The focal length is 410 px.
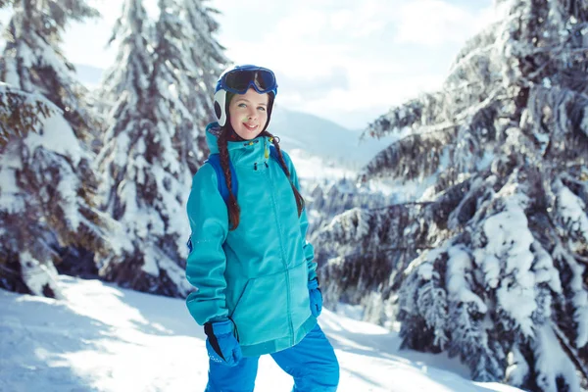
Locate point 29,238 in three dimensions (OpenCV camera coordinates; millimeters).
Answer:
(-4909, 792, 7668)

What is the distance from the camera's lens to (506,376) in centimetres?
558

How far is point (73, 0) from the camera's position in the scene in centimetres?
879

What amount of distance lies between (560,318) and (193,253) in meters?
5.86

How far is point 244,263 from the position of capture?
2.25m

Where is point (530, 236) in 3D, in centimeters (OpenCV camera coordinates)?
(310, 53, 541)

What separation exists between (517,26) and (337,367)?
5.91 meters

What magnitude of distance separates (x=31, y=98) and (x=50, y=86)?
12.3ft

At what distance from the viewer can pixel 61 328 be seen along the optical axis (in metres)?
5.29

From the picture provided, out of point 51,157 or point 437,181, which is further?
point 437,181

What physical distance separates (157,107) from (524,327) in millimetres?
10477

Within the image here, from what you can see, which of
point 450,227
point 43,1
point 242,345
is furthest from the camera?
point 43,1

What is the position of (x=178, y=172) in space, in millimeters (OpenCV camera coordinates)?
(-3404, -681, 12195)

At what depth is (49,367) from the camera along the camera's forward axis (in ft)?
12.4

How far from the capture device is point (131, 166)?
462 inches

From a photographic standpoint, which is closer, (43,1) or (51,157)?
(51,157)

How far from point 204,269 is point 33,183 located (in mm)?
6566

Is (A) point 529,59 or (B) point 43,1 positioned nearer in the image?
(A) point 529,59

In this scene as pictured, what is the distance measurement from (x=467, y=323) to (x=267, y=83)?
4660mm

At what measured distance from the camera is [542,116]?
6160 mm

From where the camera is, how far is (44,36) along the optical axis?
27.6ft

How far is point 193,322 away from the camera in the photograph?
8.70m

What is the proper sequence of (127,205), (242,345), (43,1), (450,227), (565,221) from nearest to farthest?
(242,345) → (565,221) → (450,227) → (43,1) → (127,205)
